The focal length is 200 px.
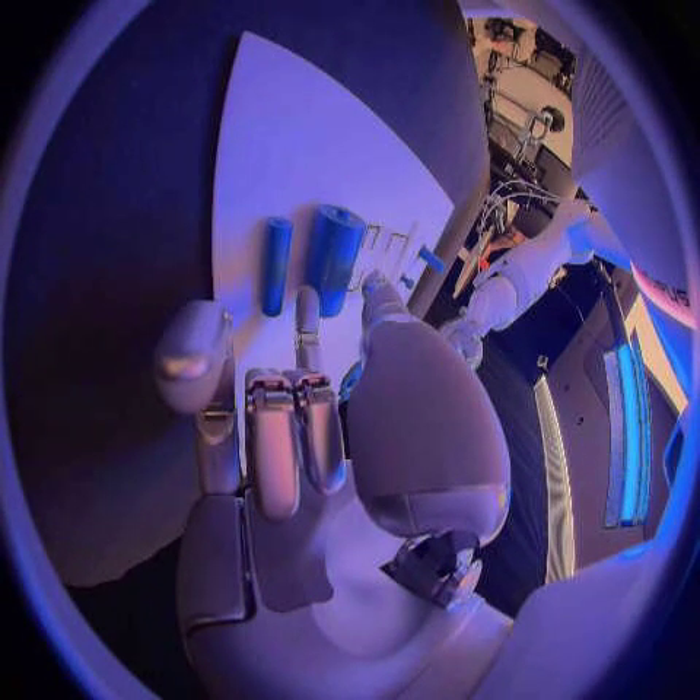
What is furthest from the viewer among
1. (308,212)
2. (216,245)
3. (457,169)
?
(457,169)

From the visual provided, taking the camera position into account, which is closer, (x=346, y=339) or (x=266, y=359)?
(x=266, y=359)

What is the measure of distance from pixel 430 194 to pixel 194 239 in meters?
0.263

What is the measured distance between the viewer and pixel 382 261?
21.5cm

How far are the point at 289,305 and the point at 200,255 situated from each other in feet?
0.245

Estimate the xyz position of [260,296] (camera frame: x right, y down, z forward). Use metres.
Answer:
(-0.056, -0.027, 0.119)

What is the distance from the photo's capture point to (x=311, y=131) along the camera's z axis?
0.259 ft

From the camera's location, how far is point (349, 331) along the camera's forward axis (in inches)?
10.47

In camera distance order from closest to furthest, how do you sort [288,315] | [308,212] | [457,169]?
[308,212], [288,315], [457,169]

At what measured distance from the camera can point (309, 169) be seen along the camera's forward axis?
3.66 inches

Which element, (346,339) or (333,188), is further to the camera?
(346,339)

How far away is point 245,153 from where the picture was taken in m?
0.065

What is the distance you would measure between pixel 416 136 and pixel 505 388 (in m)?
2.354

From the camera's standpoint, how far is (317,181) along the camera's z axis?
0.101m

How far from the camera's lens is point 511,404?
159.9 centimetres

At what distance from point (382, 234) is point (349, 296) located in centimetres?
6.5

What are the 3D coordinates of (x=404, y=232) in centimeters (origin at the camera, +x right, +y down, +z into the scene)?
(7.1, -11.2, 21.7)

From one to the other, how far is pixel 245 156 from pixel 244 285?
0.058m

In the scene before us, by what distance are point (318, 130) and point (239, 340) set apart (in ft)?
0.382

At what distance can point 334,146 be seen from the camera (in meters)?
0.093

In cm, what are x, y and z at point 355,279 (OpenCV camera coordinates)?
(0.9, -5.5, 19.0)

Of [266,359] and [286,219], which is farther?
[266,359]

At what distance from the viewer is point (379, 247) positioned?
19.3 cm
